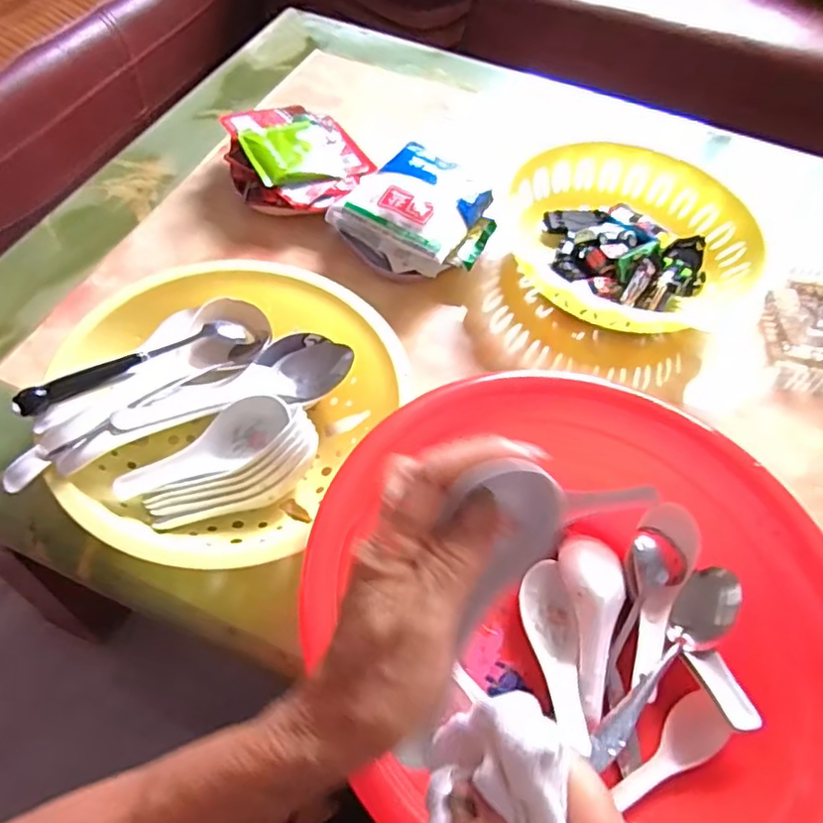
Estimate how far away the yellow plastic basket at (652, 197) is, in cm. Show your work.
Edge pixels: (512, 246), (766, 246)
Real size across the view: about 24.1 cm
Apparent size = 766 - 512 = 254 px
Focal length: about 640 px
Distance = focal length * real size / apparent size = 640 * 24.1 / 254 = 60.7 cm
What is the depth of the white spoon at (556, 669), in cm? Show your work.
Edge pixels: (530, 569), (590, 751)
Real size across the view: about 11.9 cm
Apparent size = sqrt((590 - 530)^2 + (751 - 569)^2) = 192 px
Distance = focal length * real size / apparent size = 640 * 11.9 / 192 = 39.7 cm
